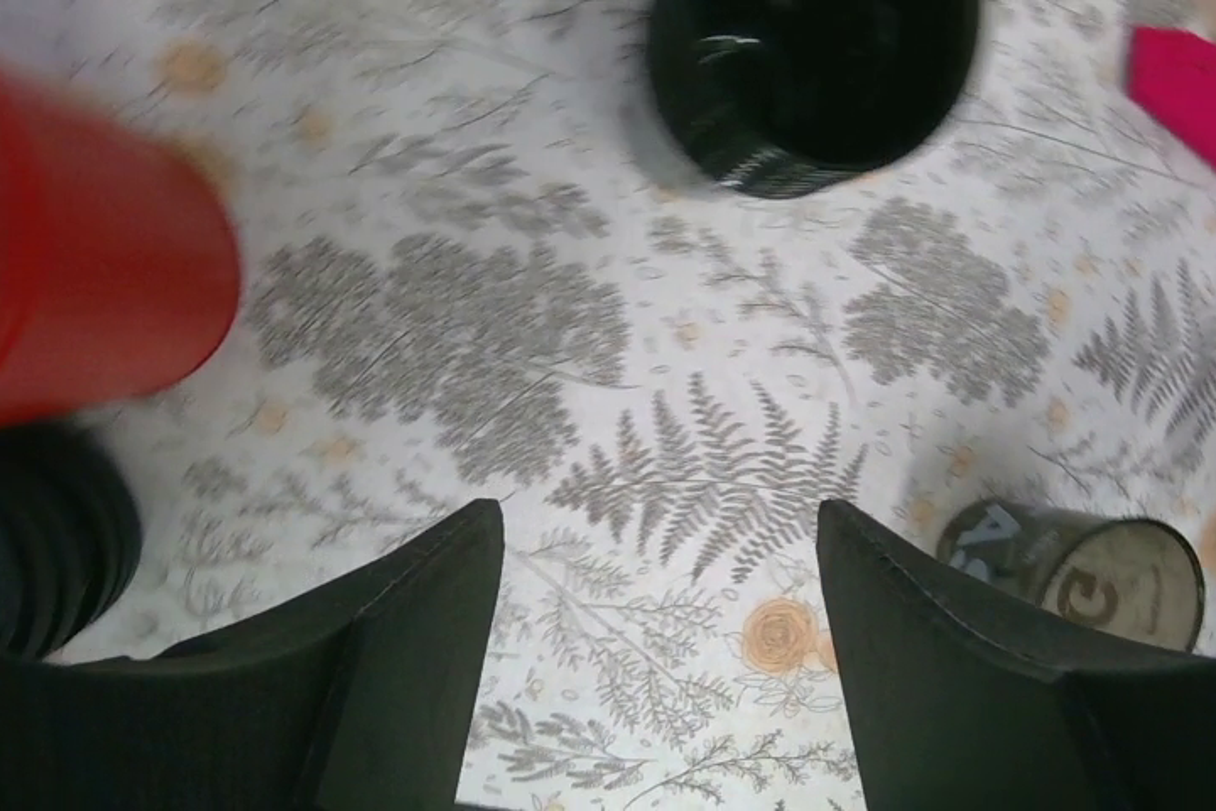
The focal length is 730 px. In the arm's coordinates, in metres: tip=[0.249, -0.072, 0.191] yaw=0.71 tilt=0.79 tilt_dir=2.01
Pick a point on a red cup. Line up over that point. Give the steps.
Red cup: pixel (95, 244)
Going straight down, the gripper lands at: (560, 405)
Offset right in the image ≈ -0.128 m
Offset up in the image ≈ 0.056 m
Image right, in the arm's axes = (cos(yaw), sin(yaw)) = (cos(0.71), sin(0.71)) = (0.758, 0.652)
Image up, in the arm's axes = (-sin(yaw), cos(yaw)) = (-0.652, 0.758)
Move = offset right * image right + offset up * image up = -0.128 * (0.758, 0.652) + 0.056 * (-0.652, 0.758) = (-0.134, -0.041) m
New position = tip + move = (0.249, -0.072) + (-0.134, -0.041) = (0.115, -0.113) m
Distance to move = sqrt((-0.134)^2 + (-0.041)^2) = 0.140 m
Already lined up (within 0.02 m)? 0.140 >= 0.02, so no
